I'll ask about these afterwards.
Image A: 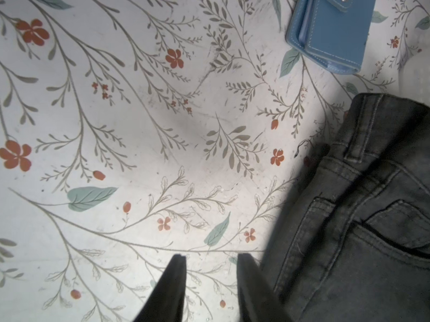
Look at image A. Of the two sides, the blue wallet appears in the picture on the right.
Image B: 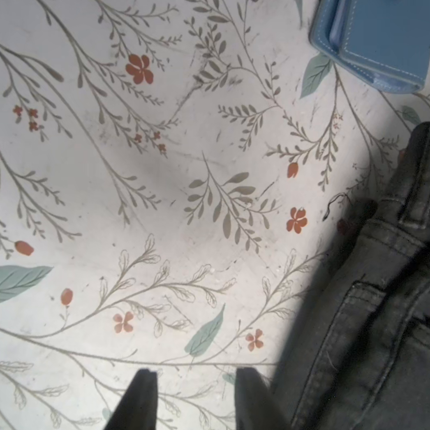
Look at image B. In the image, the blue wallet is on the right.
